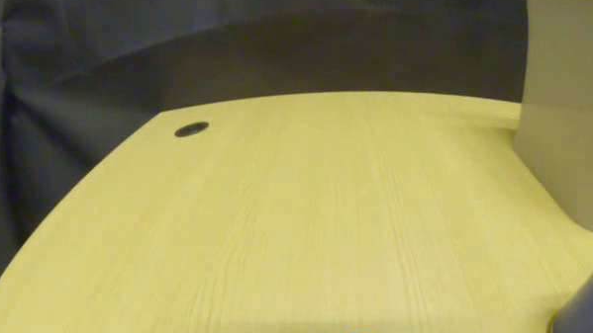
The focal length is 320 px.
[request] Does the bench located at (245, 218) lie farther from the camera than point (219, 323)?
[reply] yes
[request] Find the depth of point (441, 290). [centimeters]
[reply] I'd estimate 18.0 centimeters.
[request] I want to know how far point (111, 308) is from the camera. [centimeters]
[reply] Its depth is about 19.6 centimeters.
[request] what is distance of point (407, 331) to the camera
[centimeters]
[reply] Maybe 15.5 centimeters.
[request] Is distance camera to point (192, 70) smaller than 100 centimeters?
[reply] yes
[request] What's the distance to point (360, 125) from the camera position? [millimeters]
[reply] About 441 millimeters.
